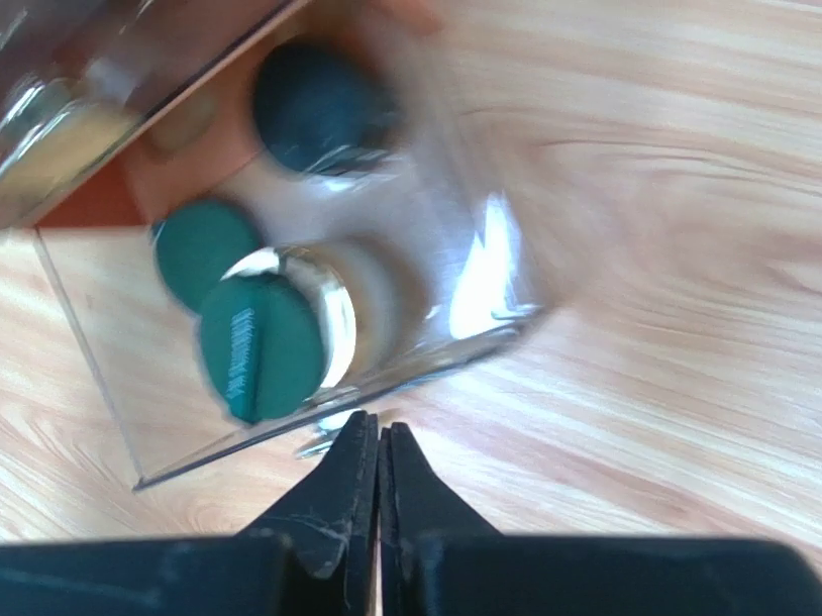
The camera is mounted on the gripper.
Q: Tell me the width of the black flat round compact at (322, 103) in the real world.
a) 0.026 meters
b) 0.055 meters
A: b
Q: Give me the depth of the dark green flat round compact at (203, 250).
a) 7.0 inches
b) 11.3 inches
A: b
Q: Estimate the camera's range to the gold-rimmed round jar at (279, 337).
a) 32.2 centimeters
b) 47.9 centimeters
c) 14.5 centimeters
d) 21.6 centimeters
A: d
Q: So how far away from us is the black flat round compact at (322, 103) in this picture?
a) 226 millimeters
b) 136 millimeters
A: a
